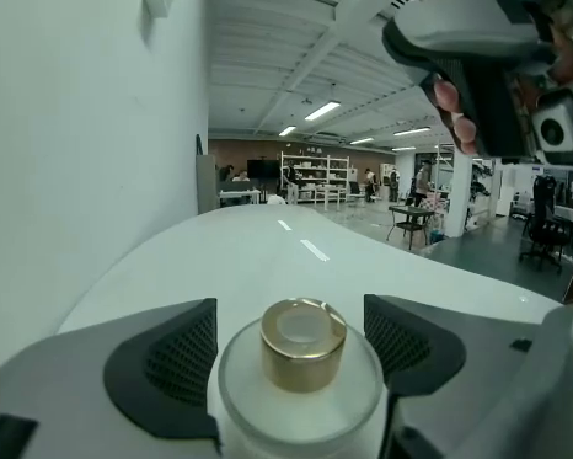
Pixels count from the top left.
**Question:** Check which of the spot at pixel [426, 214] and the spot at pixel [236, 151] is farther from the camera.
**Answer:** The spot at pixel [236, 151]

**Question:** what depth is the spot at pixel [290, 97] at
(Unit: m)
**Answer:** 3.16m

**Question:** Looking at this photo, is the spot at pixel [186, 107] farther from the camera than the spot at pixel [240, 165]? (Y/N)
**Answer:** N

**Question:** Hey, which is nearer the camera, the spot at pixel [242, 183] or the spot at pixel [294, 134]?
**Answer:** The spot at pixel [242, 183]

